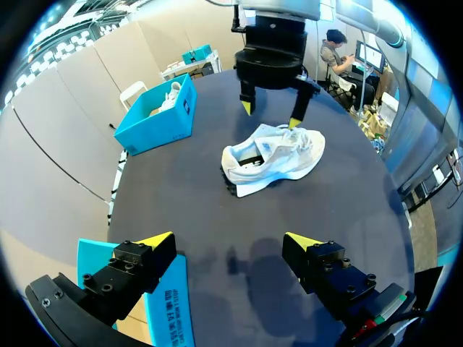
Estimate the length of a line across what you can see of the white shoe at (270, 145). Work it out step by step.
Physical size: about 13.4 cm
Edge pixels: (264, 124), (281, 179)
Size in the image = sqrt((281 - 264)^2 + (179 - 124)^2) = 58 px
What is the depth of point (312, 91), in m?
0.168
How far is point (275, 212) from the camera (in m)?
0.332
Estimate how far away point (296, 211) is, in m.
0.322
